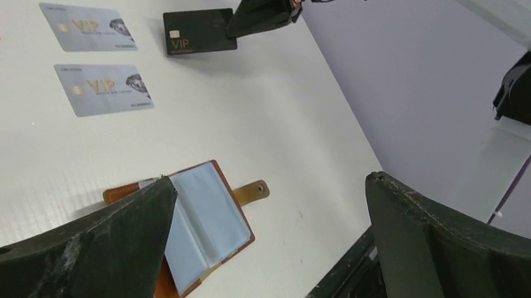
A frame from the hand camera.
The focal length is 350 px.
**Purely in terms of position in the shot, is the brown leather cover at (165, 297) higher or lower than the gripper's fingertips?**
lower

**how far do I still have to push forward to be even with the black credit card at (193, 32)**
28.8 centimeters

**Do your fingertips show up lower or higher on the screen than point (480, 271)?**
higher

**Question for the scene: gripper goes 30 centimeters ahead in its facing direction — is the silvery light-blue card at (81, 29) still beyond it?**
no

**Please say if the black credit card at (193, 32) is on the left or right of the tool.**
left

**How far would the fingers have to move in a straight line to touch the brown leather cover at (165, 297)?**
17.4 centimeters

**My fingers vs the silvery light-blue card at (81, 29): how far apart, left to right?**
left by 19.9 centimeters

